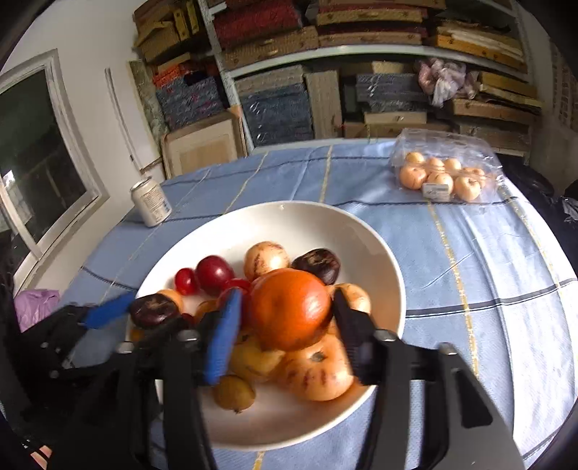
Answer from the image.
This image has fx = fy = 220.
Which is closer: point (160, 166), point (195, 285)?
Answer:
Point (195, 285)
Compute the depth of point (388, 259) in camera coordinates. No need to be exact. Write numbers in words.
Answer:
Seven inches
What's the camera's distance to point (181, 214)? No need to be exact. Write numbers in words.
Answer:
Sixteen inches
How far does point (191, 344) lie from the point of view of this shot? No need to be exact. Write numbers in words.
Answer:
Three inches
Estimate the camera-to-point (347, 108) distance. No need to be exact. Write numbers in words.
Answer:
Forty-two inches
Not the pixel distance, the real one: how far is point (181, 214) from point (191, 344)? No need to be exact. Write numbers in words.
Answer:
Fifteen inches
